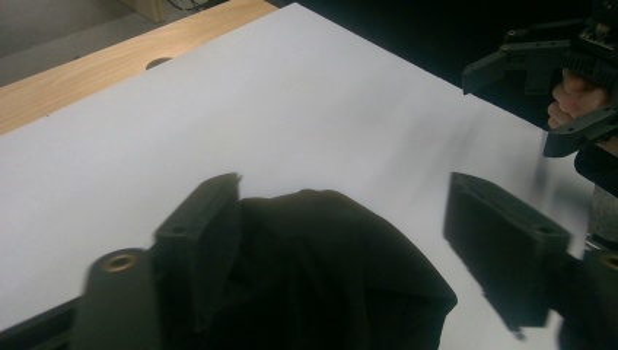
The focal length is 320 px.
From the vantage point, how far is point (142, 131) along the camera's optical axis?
0.318 metres

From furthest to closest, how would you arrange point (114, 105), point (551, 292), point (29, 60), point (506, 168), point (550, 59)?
point (29, 60), point (506, 168), point (114, 105), point (550, 59), point (551, 292)

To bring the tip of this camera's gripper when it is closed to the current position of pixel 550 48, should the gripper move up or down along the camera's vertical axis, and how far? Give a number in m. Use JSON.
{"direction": "up", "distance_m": 0.111}

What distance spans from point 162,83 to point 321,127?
7.51 inches

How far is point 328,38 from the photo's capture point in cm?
48.2

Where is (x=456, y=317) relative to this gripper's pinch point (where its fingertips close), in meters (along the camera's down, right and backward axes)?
(0.107, 0.110, -0.140)

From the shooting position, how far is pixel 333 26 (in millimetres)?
506

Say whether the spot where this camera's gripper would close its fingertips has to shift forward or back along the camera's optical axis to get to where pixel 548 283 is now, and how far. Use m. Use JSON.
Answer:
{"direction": "back", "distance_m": 0.046}

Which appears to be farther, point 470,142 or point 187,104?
point 470,142

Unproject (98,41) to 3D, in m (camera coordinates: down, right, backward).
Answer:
(-0.576, -0.909, -1.351)

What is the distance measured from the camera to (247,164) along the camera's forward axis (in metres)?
0.314

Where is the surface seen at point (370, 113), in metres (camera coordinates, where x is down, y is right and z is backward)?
(-0.077, 0.076, -0.391)

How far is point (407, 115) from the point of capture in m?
0.398

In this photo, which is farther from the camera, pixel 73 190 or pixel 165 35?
pixel 165 35

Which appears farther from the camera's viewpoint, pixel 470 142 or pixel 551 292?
pixel 470 142

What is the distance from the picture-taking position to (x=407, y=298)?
0.696 ft

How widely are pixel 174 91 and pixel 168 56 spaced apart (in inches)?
3.89

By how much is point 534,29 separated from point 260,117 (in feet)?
0.891

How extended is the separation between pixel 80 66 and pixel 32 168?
176mm

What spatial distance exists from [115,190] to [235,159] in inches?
4.24

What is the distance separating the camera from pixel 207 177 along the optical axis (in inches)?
11.72

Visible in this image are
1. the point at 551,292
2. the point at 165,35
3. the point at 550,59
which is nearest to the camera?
the point at 551,292

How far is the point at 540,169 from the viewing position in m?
0.374

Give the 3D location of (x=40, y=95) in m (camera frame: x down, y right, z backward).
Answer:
(-0.089, -0.300, -0.349)

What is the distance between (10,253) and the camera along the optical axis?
0.232 meters

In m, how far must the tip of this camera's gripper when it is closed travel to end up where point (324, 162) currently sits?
0.218

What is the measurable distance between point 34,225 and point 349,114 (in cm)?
31.7
